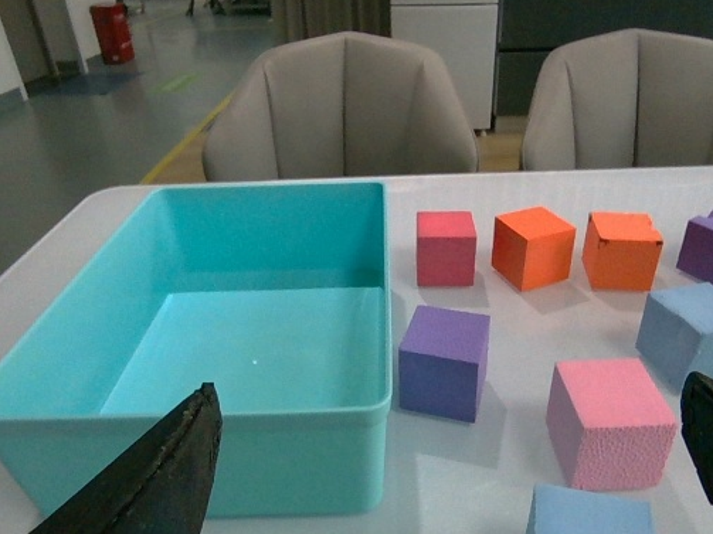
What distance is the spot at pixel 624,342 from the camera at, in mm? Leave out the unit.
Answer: 497
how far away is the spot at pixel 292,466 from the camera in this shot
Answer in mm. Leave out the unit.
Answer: 328
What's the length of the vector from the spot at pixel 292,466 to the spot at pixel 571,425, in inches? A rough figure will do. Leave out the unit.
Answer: 7
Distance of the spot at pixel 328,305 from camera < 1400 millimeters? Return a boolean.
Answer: True
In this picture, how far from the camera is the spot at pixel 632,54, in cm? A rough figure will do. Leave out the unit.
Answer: 102
